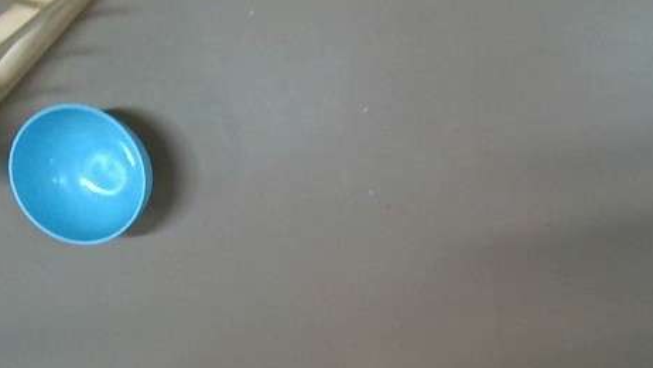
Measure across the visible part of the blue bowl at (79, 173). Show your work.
Real size ≈ 13.6 cm
Edge pixels: (26, 121), (130, 225)
Size in the image = √((130 - 26)² + (225 - 121)²) = 147 px
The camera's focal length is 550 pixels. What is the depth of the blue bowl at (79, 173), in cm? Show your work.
Depth = focal length × real size / size in the image = 550 × 13.6 / 147 = 50.9 cm
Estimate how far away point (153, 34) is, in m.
0.556
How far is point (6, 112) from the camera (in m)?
0.572
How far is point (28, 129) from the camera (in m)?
0.524
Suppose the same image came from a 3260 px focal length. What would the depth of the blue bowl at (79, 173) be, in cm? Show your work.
Depth = focal length × real size / size in the image = 3260 × 13.6 / 147 = 301.6 cm
